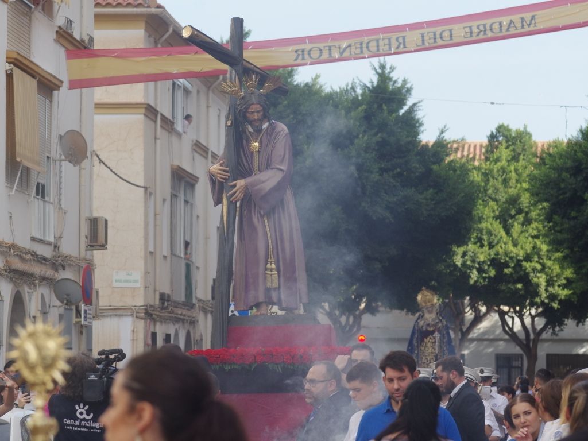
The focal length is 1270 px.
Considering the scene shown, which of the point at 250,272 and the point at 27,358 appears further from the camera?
the point at 250,272

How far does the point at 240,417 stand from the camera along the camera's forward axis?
3099mm

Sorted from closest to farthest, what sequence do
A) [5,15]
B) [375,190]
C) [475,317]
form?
[5,15] → [375,190] → [475,317]

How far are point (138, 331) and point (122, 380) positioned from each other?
29100 mm

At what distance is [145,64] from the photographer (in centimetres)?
1875

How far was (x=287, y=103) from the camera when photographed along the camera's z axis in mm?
38812

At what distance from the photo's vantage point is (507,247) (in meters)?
50.4

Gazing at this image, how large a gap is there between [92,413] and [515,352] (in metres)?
56.2

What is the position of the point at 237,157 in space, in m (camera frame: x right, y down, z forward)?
(-0.56, -0.62, 12.53)

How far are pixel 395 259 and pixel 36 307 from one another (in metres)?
18.8

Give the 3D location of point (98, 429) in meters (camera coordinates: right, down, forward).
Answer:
(-1.07, 1.15, 6.99)

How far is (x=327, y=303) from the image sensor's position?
4201 cm

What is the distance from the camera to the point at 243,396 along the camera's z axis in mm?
10856

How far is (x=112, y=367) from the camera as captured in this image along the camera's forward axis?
7.25m

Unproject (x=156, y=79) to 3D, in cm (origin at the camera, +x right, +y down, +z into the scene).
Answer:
(-203, -208, 1881)

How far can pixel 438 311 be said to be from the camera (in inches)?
1032

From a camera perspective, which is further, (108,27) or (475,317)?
(475,317)

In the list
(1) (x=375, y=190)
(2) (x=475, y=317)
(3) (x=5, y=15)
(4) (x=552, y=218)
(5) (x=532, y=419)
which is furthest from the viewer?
(2) (x=475, y=317)

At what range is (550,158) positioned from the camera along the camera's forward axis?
104 ft

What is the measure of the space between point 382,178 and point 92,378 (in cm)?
3212

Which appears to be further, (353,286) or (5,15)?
(353,286)

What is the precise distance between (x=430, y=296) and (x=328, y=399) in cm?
1812

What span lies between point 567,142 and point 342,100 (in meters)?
9.86
